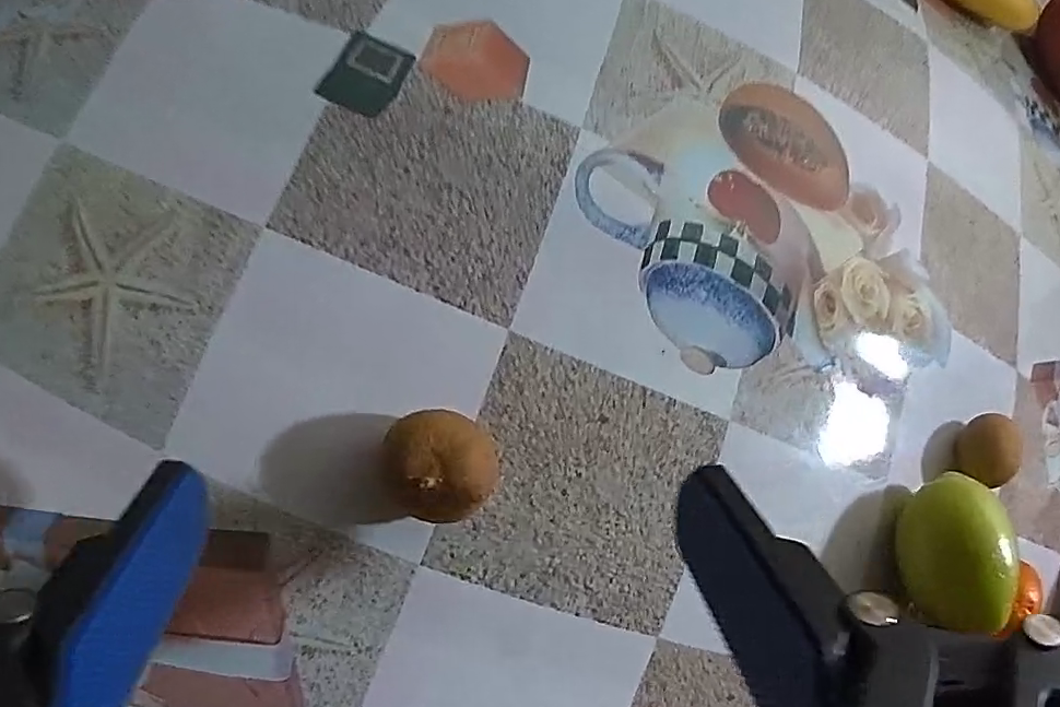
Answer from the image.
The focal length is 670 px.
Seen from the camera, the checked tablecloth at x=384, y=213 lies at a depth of 17.2 cm.
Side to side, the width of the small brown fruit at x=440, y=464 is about 2.5 cm.
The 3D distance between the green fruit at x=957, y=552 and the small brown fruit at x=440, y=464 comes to 15.1 cm.
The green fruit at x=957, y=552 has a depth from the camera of 13.6 cm.
